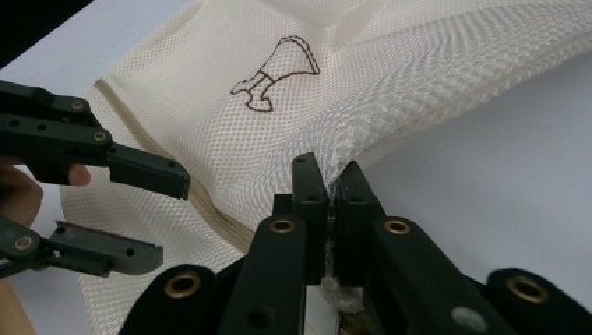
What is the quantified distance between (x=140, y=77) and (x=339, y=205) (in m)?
0.301

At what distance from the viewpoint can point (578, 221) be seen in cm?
16.5

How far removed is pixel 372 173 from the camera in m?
0.206

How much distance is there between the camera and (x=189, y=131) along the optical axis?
25.5 centimetres

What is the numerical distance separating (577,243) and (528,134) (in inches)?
2.79

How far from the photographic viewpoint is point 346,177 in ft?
0.307

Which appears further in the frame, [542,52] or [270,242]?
[542,52]

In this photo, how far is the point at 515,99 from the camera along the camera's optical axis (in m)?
0.209

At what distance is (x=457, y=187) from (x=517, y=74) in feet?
0.273

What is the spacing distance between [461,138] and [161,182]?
190mm

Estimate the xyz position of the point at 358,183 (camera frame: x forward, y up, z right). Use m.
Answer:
(0.090, -0.005, 0.018)

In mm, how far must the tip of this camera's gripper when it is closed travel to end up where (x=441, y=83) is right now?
62

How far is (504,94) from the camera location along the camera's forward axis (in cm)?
21.4

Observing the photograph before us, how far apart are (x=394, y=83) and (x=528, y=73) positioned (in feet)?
0.186

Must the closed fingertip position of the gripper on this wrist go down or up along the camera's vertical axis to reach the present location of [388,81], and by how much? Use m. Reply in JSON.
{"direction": "up", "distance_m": 0.042}

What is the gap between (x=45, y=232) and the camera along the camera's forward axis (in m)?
0.250

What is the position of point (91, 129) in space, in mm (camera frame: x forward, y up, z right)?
(149, 19, -101)

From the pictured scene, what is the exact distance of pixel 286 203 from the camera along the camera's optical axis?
9.5cm

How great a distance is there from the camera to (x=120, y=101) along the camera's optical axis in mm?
301

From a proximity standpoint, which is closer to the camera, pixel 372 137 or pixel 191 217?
pixel 372 137

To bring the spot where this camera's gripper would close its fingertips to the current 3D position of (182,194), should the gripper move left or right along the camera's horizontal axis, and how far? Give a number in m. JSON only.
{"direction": "left", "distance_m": 0.070}

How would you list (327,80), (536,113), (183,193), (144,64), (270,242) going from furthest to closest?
1. (144,64)
2. (327,80)
3. (536,113)
4. (183,193)
5. (270,242)

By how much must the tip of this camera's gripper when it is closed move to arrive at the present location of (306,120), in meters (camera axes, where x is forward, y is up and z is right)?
(0.121, 0.042, 0.000)

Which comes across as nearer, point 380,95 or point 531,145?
point 380,95

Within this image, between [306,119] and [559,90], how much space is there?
0.573ft

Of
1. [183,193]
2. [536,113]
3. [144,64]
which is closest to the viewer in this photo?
[183,193]

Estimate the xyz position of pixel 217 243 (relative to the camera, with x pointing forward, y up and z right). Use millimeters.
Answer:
(196, -50, -51)
